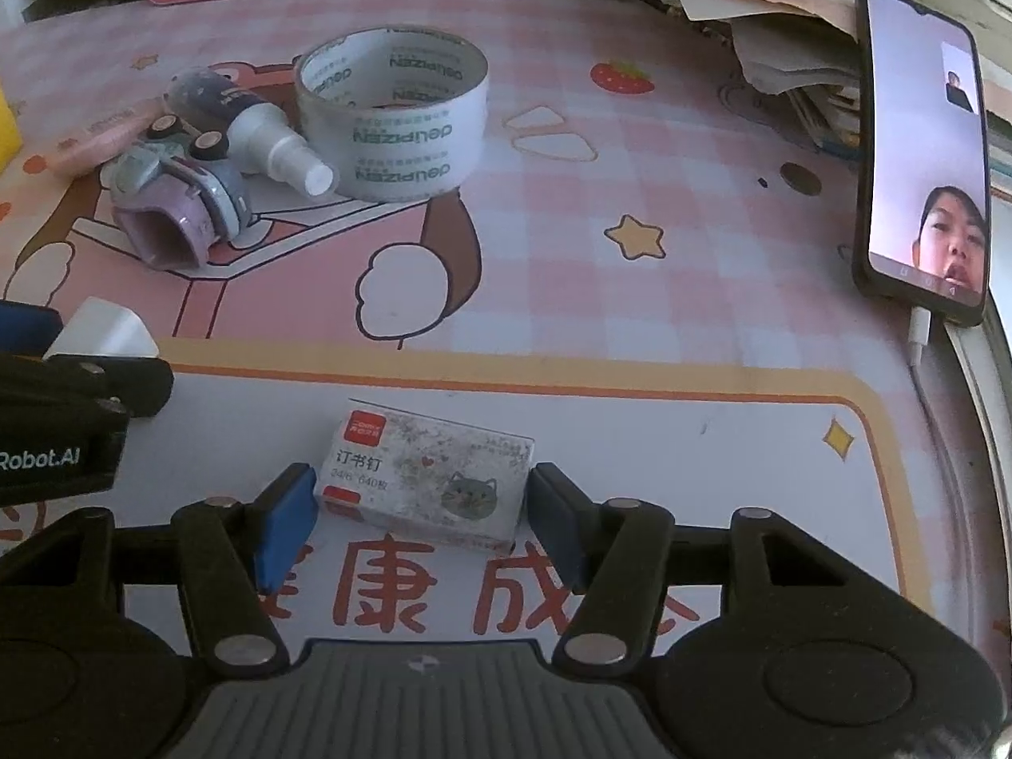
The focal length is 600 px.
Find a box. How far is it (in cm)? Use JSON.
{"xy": [432, 478], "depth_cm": 14.3}
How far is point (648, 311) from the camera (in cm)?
20.5
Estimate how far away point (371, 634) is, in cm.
14.2
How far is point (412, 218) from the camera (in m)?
0.235
